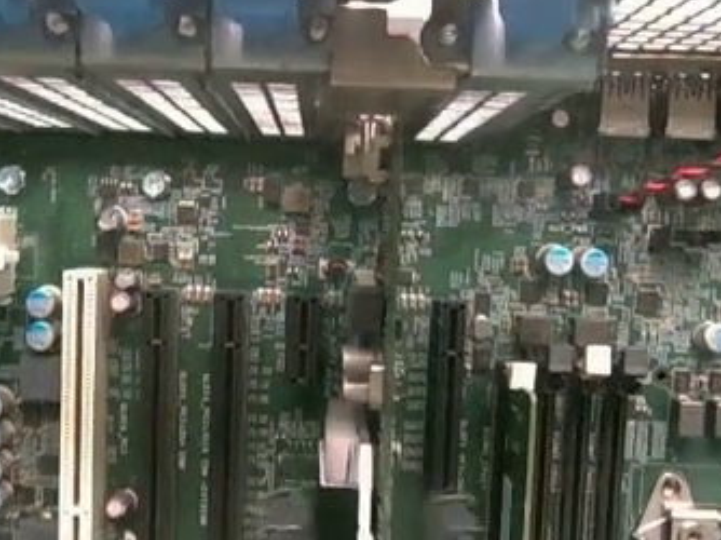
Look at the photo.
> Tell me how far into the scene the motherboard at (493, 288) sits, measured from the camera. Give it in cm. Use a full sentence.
The picture puts the motherboard at (493, 288) at a depth of 24.5 cm.
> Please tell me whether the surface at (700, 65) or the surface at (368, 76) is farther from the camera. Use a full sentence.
Of the surface at (700, 65) and the surface at (368, 76), the more remote from the camera is the surface at (700, 65).
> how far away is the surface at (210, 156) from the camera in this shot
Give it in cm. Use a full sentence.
The estimated depth of the surface at (210, 156) from the camera is 24.1 cm.
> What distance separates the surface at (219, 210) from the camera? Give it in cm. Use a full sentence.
In this image, the depth of the surface at (219, 210) is roughly 24.2 cm.
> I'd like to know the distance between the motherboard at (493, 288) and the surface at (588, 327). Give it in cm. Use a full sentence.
From the motherboard at (493, 288) to the surface at (588, 327) it is 2.8 cm.
